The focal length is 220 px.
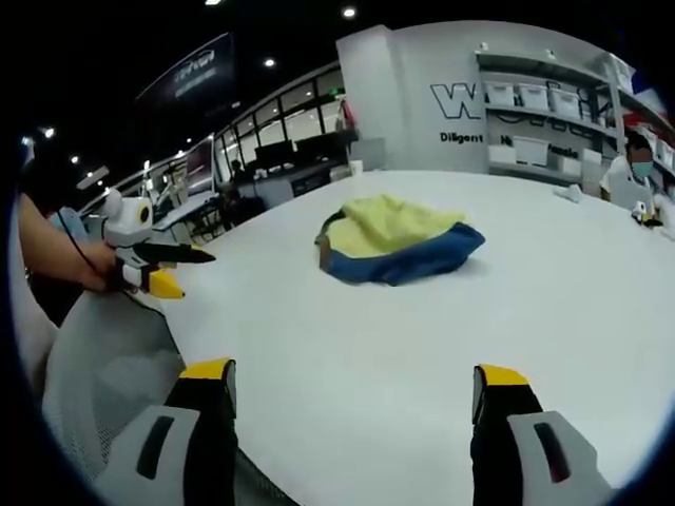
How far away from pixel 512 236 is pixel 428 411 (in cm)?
37.0

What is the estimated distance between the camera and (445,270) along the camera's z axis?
11.71 inches

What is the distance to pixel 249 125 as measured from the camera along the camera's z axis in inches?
171.88

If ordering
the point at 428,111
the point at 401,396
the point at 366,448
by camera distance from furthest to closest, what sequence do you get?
the point at 428,111, the point at 401,396, the point at 366,448

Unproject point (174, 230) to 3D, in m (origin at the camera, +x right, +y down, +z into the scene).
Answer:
(-0.876, -0.166, 0.853)

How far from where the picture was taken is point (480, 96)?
4.306ft

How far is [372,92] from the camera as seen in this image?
2142 millimetres

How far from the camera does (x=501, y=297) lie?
231 mm

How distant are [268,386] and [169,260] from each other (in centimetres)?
26.1

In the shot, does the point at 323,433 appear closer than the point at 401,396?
Yes

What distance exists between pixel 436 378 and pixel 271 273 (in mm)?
315

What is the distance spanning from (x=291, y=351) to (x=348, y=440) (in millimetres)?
118

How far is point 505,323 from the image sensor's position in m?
0.198

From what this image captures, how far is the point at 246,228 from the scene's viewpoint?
2.210 feet

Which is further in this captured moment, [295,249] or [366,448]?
[295,249]

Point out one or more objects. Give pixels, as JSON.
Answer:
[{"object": "garment", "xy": [398, 250]}]

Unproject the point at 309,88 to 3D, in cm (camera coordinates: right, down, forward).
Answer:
(-75.4, -326.6, 315.7)

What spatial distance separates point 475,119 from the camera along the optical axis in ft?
6.192
